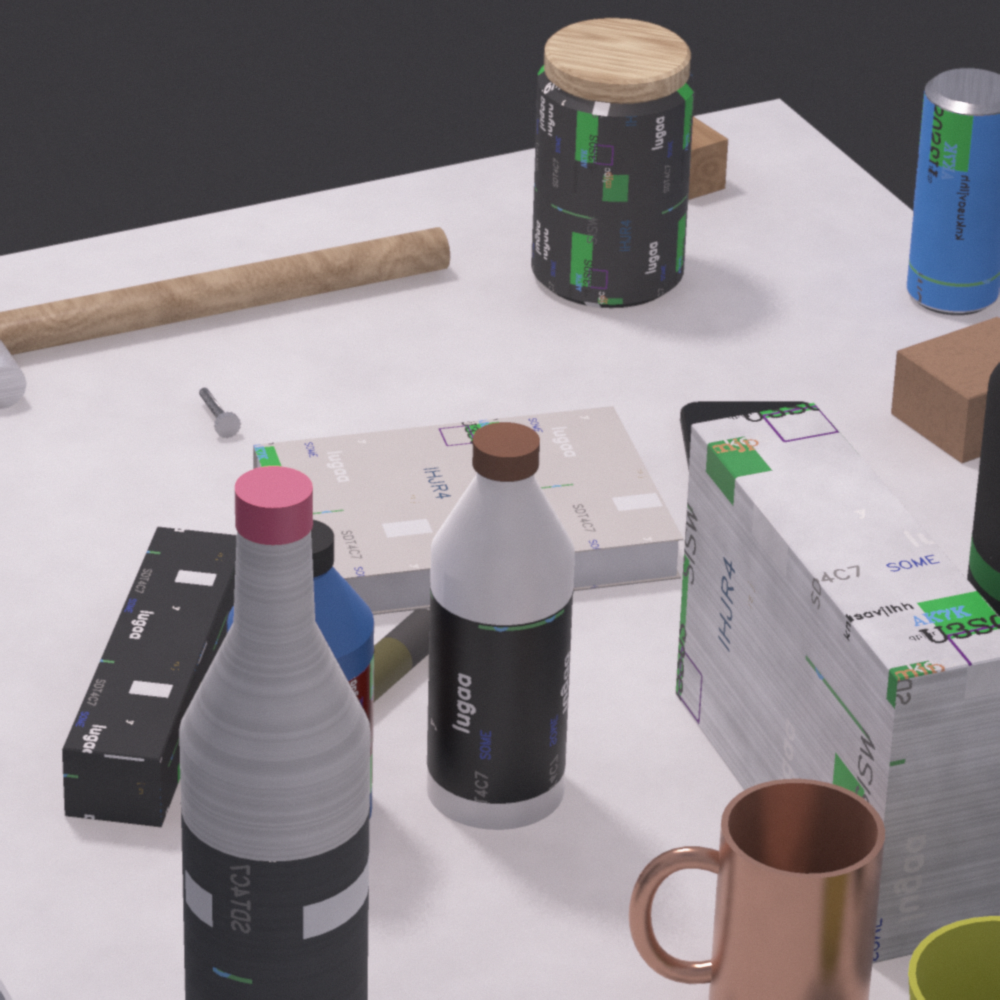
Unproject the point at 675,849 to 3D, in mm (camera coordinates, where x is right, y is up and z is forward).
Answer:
(74, -148, 1664)

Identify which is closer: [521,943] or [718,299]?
[521,943]

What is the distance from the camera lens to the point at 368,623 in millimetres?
1770

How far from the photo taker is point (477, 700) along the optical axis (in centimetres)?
178.4

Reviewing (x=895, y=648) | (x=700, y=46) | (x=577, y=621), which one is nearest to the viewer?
(x=895, y=648)

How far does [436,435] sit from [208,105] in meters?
2.453

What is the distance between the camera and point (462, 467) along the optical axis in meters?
2.043

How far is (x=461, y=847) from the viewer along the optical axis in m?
1.810

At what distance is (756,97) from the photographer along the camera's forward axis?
4.523 metres

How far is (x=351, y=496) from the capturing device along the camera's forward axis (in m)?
2.016

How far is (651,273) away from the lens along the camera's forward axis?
2.226 meters

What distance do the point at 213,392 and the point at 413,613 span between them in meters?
0.267

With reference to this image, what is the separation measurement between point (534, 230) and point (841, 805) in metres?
0.643

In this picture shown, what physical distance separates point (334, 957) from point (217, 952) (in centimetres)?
4.7

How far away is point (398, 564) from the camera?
1.964 meters

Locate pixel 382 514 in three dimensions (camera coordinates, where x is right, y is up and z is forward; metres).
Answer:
(-0.060, -0.007, 2.003)

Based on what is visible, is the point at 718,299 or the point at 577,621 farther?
the point at 718,299
